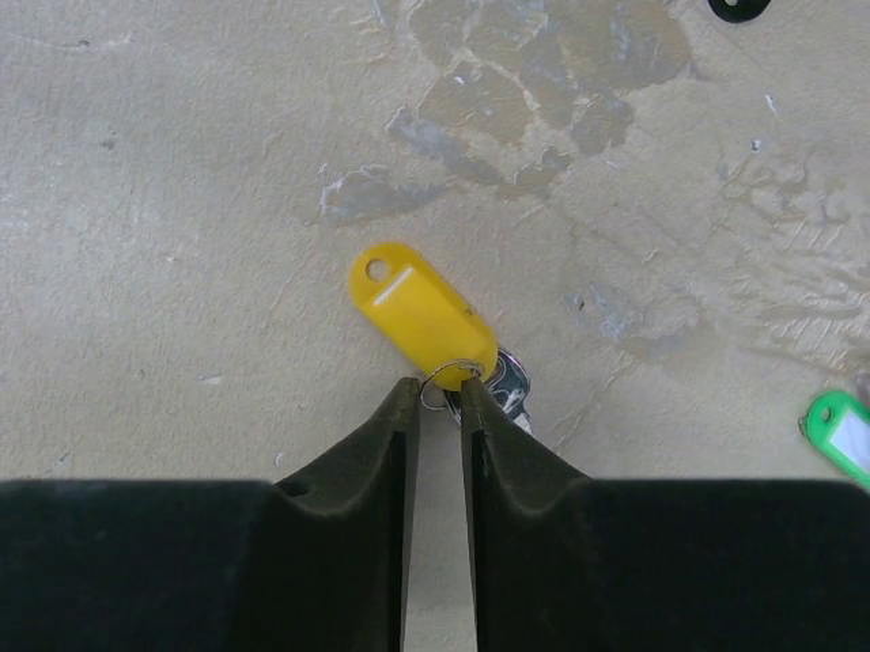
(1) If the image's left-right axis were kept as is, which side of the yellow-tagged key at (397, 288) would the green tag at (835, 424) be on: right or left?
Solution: Right
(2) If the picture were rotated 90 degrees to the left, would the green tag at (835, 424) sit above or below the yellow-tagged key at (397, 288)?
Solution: Above
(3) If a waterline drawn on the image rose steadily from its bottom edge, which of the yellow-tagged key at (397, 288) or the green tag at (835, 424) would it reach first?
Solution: The green tag
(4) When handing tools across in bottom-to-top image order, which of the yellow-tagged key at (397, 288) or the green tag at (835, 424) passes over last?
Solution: The yellow-tagged key
